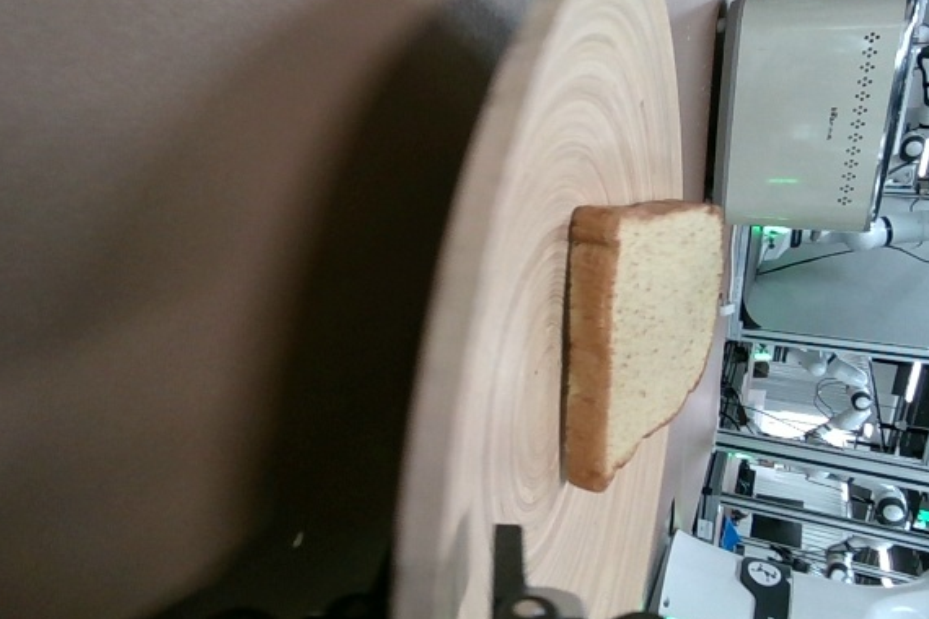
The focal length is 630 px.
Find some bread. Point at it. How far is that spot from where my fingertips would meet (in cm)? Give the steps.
Where the fingertips would meet: pixel (460, 561), depth: about 16.4 cm
Bread: pixel (646, 263), depth: about 23.6 cm
Forward = object depth - fingertip depth = 23.6 - 16.4 = 7.2 cm
Right of the fingertips: about 6.5 cm
Down from the fingertips: about -8.5 cm
Distance = sqrt(forward^2 + right^2 + down^2) = sqrt(7.2^2 + 6.5^2 + (-8.5)^2) = 12.9 cm
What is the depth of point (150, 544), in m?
0.11
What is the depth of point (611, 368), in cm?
22.6
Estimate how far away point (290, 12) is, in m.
0.12
